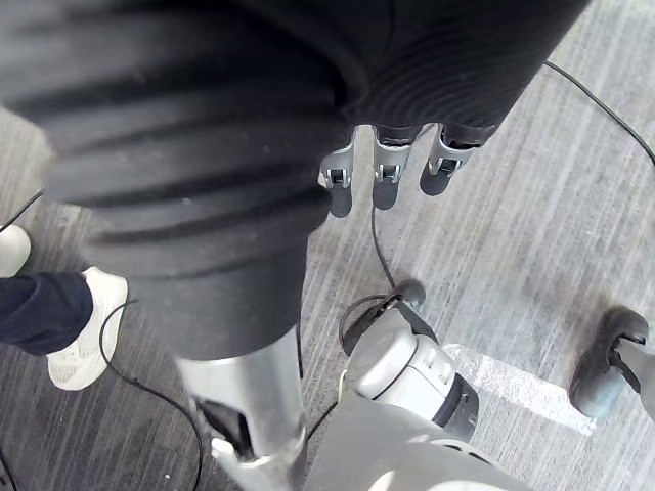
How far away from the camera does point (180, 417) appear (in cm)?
69.7

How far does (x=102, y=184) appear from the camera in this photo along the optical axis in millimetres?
46

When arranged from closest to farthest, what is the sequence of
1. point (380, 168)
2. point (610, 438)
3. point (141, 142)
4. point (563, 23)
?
point (141, 142)
point (563, 23)
point (380, 168)
point (610, 438)

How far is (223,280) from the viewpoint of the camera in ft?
0.17

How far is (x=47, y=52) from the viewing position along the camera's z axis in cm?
3.7

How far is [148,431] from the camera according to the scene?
2.327ft

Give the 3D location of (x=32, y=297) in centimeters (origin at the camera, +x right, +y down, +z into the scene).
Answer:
(-53.5, 7.2, 57.3)

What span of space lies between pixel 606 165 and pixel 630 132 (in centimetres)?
7.6

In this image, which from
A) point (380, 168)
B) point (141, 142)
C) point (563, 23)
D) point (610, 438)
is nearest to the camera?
point (141, 142)

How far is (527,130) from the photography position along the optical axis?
1.957 ft

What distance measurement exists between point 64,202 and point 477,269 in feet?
2.18

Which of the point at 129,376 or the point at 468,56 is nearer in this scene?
the point at 468,56

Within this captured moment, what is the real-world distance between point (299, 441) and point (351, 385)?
0.17m

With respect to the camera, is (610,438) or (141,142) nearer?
(141,142)

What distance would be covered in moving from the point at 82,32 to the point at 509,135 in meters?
0.72

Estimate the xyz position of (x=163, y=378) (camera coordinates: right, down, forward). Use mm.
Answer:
(-352, 272, 699)

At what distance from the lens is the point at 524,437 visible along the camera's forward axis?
0.61m

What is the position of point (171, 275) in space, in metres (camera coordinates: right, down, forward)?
(-0.024, 0.003, 0.051)

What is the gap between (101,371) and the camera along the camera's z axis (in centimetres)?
70.3

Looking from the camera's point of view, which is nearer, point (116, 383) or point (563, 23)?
point (563, 23)

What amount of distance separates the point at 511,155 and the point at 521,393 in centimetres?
46.4

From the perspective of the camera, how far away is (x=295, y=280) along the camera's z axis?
0.204 feet

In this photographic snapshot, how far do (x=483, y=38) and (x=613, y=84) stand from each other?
78.5 cm
